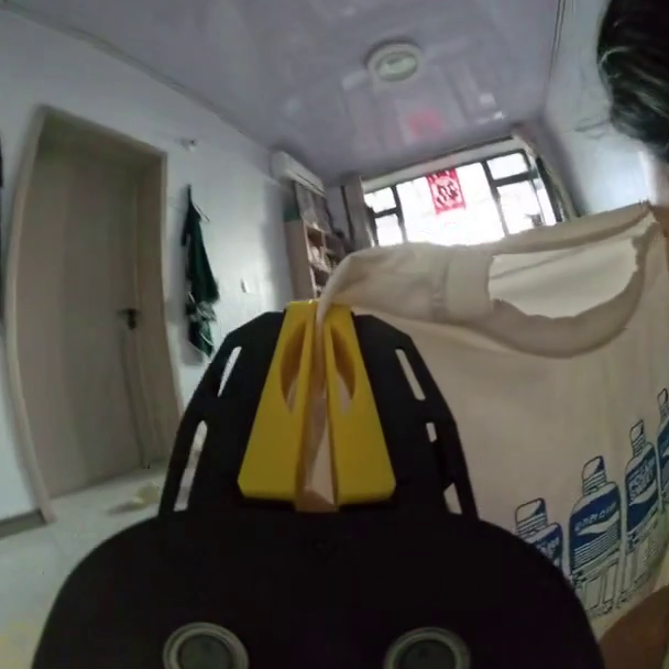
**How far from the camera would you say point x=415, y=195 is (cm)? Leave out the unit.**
468.9

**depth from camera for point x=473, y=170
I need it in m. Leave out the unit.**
4.263

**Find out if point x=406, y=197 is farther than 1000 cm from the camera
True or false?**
False

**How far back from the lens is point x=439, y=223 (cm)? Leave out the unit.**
459.4

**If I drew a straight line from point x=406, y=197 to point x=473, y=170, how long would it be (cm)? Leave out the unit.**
122.3

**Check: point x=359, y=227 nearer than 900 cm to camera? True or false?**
True

